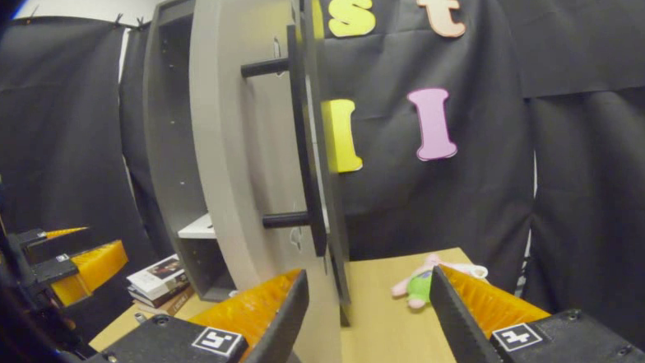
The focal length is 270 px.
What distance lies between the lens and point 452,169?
96.0 centimetres

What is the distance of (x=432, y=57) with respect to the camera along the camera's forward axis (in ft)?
3.028

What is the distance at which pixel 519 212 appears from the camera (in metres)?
0.890

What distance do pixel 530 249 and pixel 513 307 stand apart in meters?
1.214

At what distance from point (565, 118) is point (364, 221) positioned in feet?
3.032

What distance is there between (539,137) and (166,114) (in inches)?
49.58

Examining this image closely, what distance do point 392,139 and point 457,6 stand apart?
80.9 centimetres

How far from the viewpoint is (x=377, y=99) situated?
1004 mm

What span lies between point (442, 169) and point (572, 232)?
2.021 feet

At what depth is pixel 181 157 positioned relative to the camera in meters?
0.607

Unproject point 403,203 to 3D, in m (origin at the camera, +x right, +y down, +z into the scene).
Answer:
(0.325, 0.104, 1.028)

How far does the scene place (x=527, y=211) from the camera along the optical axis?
2.877 ft

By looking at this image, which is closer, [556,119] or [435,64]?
[556,119]

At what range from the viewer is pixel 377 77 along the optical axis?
995 millimetres

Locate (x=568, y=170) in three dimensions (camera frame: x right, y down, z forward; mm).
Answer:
(863, -31, 635)

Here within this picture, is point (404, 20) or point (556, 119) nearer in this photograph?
point (556, 119)

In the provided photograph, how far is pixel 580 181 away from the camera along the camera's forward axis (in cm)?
58.1

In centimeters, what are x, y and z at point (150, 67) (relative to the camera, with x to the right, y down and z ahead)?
(-43.6, -30.1, 48.9)

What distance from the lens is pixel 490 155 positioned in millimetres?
903

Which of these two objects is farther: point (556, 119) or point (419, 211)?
point (419, 211)

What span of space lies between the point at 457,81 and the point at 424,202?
582mm
